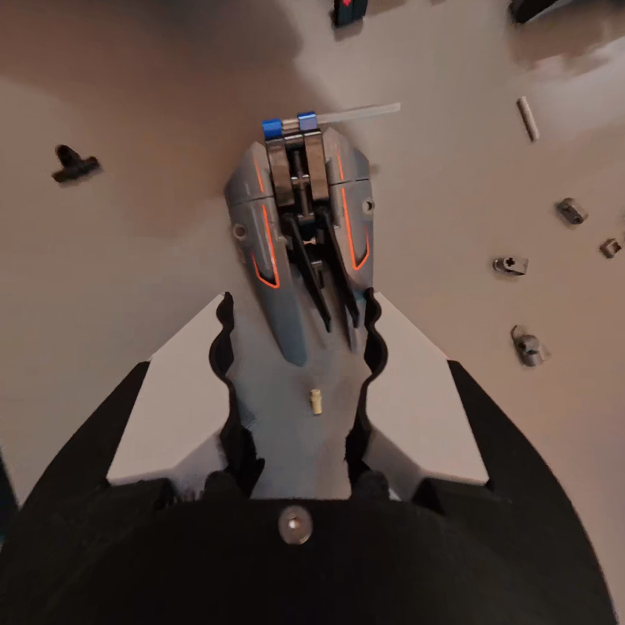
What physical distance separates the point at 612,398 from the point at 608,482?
0.152 ft

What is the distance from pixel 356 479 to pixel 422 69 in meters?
0.229

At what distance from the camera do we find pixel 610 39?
6.83 inches

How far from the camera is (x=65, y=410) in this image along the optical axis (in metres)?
0.153

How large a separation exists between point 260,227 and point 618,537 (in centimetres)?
25.6

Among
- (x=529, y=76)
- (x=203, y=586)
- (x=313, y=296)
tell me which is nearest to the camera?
(x=203, y=586)

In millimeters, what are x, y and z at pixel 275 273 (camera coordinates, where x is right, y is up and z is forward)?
(-19, 19, 144)

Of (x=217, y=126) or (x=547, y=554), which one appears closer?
(x=547, y=554)

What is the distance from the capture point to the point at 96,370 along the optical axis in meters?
0.155

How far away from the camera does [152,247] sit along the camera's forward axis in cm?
15.9

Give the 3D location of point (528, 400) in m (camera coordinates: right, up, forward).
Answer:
(0.118, -0.049, 0.168)

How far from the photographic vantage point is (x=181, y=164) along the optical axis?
0.161 m

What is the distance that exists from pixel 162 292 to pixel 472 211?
177mm

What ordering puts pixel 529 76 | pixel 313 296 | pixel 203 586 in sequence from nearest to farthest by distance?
pixel 203 586
pixel 313 296
pixel 529 76

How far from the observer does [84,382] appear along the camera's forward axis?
0.506 ft

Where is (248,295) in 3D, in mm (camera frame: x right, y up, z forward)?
(-36, 9, 161)

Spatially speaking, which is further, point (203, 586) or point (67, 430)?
point (67, 430)

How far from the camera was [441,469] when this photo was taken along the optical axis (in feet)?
0.204

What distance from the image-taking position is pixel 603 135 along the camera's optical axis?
6.79 inches

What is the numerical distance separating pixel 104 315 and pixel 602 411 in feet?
0.919

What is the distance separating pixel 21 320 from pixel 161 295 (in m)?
0.077

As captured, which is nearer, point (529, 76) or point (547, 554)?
point (547, 554)

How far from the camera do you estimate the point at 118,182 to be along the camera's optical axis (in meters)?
0.158
